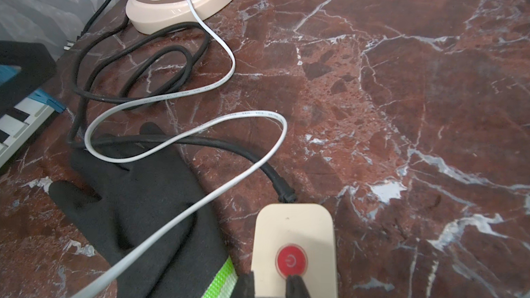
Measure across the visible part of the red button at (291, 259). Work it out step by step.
True size: about 1.7 cm
Edge pixels: (276, 263), (306, 257)
Size in the image = sqrt((306 - 276)^2 + (263 - 257)^2) = 31 px
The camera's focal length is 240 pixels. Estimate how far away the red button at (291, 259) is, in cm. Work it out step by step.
Depth = focal length * true size / size in the image = 240 * 1.7 / 31 = 13.2 cm
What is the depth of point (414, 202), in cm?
15.3
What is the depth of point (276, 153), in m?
0.199
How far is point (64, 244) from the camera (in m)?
0.210
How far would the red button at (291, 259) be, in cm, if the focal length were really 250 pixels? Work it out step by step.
Depth = focal length * true size / size in the image = 250 * 1.7 / 31 = 13.7 cm
